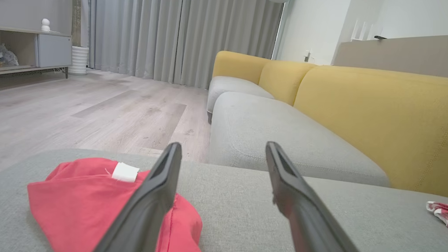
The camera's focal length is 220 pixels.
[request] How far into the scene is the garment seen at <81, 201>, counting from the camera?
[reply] 0.21 m
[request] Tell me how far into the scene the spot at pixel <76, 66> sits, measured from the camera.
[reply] 2.70 m
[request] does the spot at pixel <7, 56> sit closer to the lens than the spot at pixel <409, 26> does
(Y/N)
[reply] N
